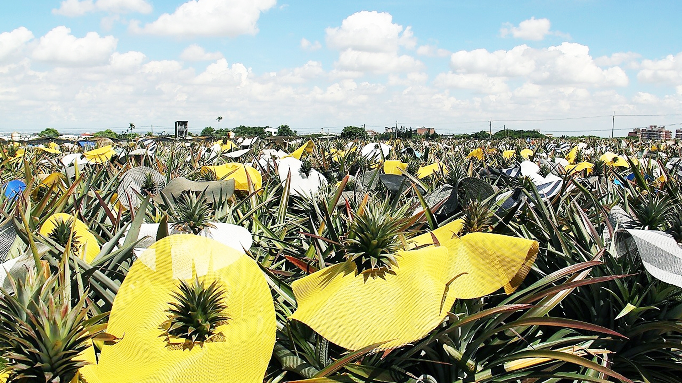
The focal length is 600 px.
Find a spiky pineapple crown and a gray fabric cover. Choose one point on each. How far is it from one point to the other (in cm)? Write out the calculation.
Spiky pineapple crown: at (376, 236), depth ≈ 171.1 cm
Gray fabric cover: at (198, 187), depth ≈ 276.0 cm
Difference in the image plane ≈ 77.9 cm
Depth difference = 276.0 - 171.1 = 104.9 cm
Total distance = sqrt(difference in the image plane^2 + depth difference^2) = sqrt(77.9^2 + 104.9^2) = 130.7 cm
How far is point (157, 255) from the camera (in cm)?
166.7
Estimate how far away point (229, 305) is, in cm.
159.4
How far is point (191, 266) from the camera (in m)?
1.67
